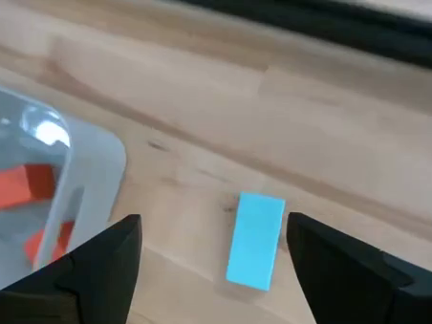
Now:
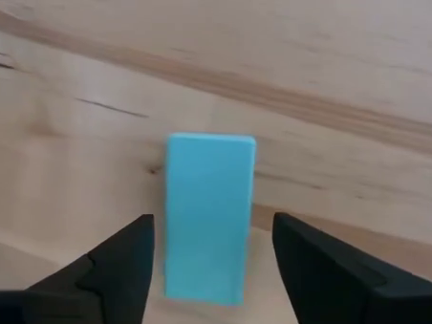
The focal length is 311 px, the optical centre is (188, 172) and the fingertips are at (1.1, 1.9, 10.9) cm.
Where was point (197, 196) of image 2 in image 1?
[251, 226]
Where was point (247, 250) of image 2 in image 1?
[275, 260]
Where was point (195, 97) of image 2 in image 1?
[256, 174]
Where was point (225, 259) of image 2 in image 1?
[261, 262]
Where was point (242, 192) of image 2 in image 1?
[275, 228]
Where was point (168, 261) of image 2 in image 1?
[230, 260]
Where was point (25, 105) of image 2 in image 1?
[165, 168]
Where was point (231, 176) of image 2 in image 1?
[270, 219]
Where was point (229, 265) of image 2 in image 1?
[264, 265]
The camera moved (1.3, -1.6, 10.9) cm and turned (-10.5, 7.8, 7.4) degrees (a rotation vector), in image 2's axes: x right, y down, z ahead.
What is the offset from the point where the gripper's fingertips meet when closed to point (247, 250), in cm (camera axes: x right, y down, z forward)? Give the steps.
Same point in image 1: (275, 260)
Lens distortion: small
Corrected for the turn = (275, 260) rotated by (10.5, -7.8, -7.4) degrees = (235, 191)
Disparity in y = 191 - 250 = -59 px
Pixels from centre = 191 - 172 = 19 px
Depth = (focal length * move down - pixels from centre * move ahead) / disparity = (311 * (-1.6) - 19 * 10.9) / (-59) = (-497.6 - 207.1) / (-59) = -704.7 / (-59) = 11.9 cm
Right of the camera = (x - centre x) * depth / focal length = (247 - 188) * 11.9 / 311 = 2.3 cm
Down from the camera = (y - centre y) * depth / focal length = (250 - 172) * 11.9 / 311 = 3.0 cm
From the fingertips = (right, down, depth) - fingertips = (2.3, 3.0, 11.9) - (1.1, 1.9, 10.9) = (1.2, 1.1, 1.0) cm
Between the fingers? maybe
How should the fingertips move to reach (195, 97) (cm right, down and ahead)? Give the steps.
Same point in image 1: (256, 174)
Lens distortion: small
Corrected for the turn = (256, 174) rotated by (10.5, -7.8, -7.4) degrees = (209, 111)
Disparity in x = 209 - 195 = 14 px
Pixels from centre = 209 - 188 = 21 px
Depth = (focal length * move right - pixels from centre * move ahead) / disparity = (311 * 1.3 - 21 * 10.9) / 14 = (404.3 - 228.9) / 14 = 175.4 / 14 = 12.5 cm
Right of the camera = (x - centre x) * depth / focal length = (195 - 188) * 12.5 / 311 = 0.3 cm
Down from the camera = (y - centre y) * depth / focal length = (97 - 172) * 12.5 / 311 = -3.0 cm
From the fingertips = (right, down, depth) - fingertips = (0.3, -3.0, 12.5) - (1.1, 1.9, 10.9) = (-0.8, -4.9, 1.6) cm
Between the fingers? no
